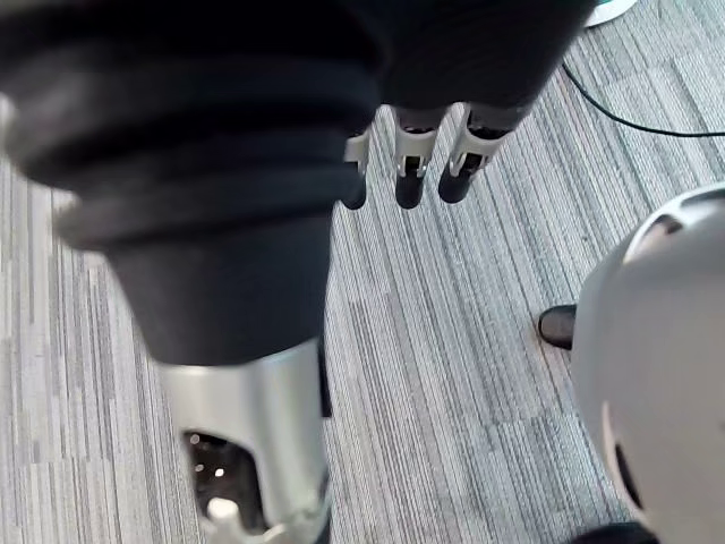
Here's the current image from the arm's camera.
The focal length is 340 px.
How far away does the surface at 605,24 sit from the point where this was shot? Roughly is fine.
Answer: The camera is 525 mm from the surface at 605,24.
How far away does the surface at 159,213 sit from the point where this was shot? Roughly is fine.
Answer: The camera is 44 mm from the surface at 159,213.
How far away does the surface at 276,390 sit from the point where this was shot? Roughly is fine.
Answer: The camera is 52 mm from the surface at 276,390.
